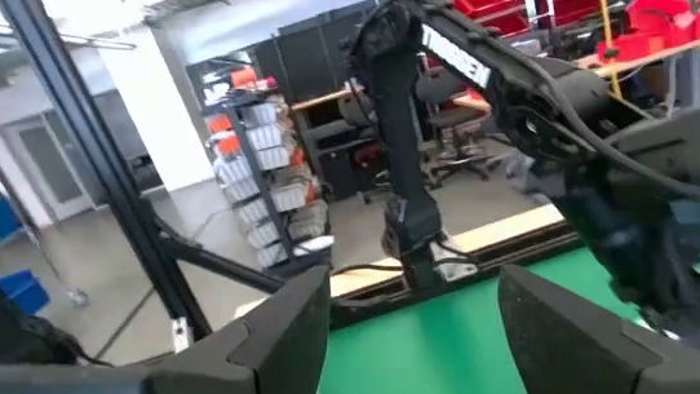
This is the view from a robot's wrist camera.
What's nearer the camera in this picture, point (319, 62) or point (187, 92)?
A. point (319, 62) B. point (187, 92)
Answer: A.
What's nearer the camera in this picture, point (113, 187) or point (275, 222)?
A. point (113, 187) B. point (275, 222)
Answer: A.
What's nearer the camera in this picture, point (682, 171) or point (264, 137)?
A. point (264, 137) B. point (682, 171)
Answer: B.
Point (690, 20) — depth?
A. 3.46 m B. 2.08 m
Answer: B.
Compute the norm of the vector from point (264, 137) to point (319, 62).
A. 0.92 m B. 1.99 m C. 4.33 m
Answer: B.
